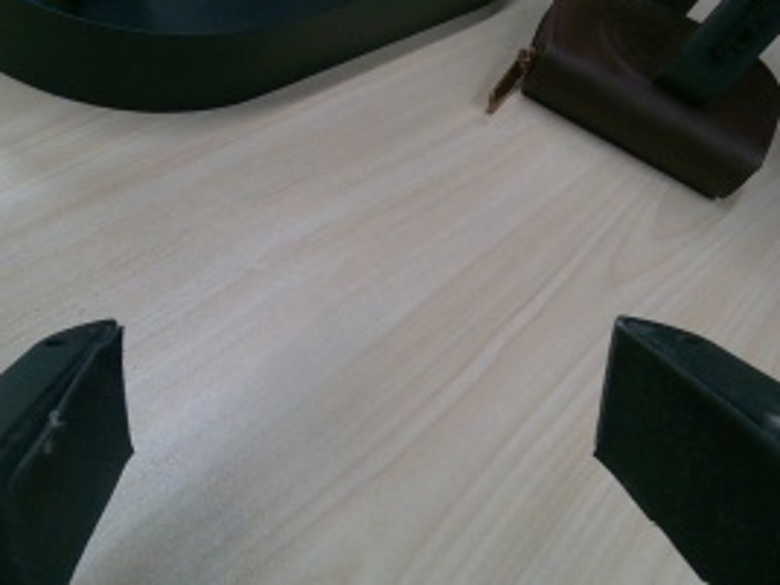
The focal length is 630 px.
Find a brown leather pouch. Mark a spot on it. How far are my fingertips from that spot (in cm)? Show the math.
Where the fingertips would meet: pixel (356, 356), depth ≈ 11.4 cm
Brown leather pouch: pixel (609, 36), depth ≈ 26.6 cm
Forward = object depth − fingertip depth = 26.6 − 11.4 = 15.2 cm
Right of the fingertips ≈ 12.1 cm
Down from the fingertips ≈ -12.6 cm
Total distance = √(forward² + right² + down²) = √(15.2² + 12.1² + (-12.6)²) = 23.2 cm
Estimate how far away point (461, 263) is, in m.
0.21
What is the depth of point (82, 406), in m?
0.08
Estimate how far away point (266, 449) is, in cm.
15.7
